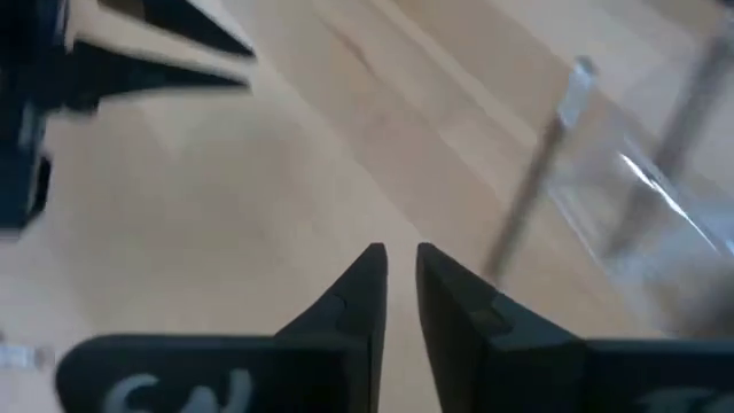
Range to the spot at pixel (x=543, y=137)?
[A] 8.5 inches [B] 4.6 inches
A

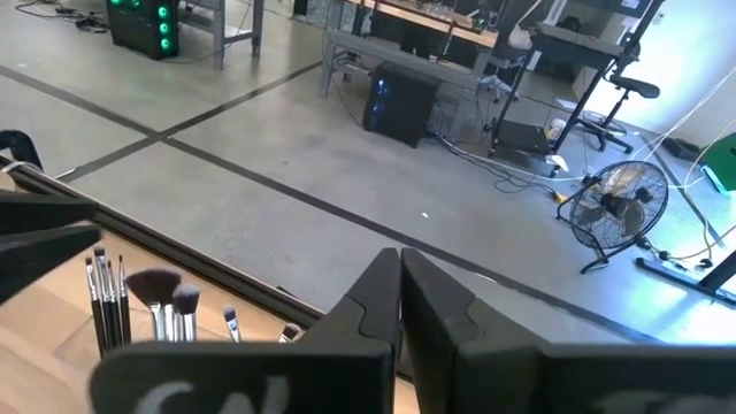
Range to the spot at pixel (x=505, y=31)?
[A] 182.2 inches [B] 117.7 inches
B

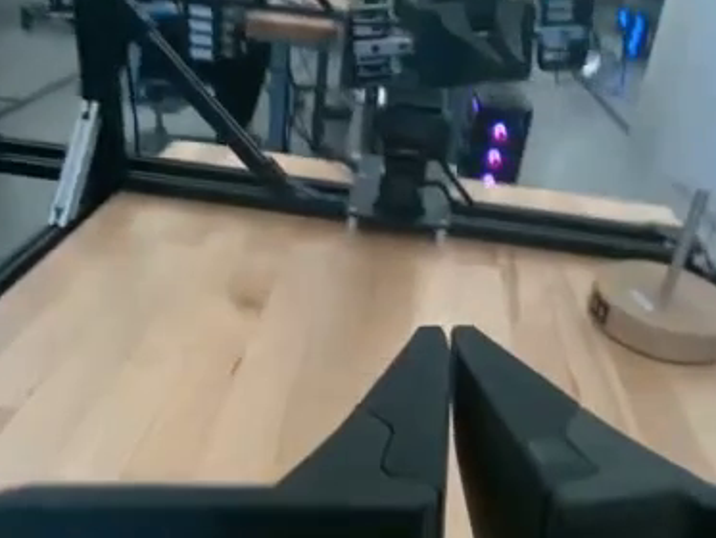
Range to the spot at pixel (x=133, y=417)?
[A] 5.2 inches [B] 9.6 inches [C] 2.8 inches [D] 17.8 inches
D

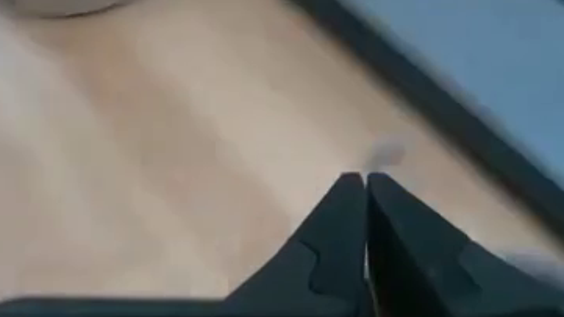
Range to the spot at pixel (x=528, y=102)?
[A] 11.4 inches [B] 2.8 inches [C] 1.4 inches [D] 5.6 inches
A

